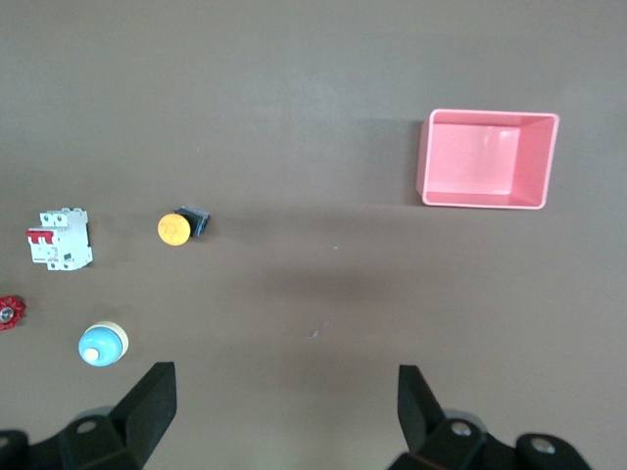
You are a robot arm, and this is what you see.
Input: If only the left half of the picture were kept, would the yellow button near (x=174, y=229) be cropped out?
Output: No
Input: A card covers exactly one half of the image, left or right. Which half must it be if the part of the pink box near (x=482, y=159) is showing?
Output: Left
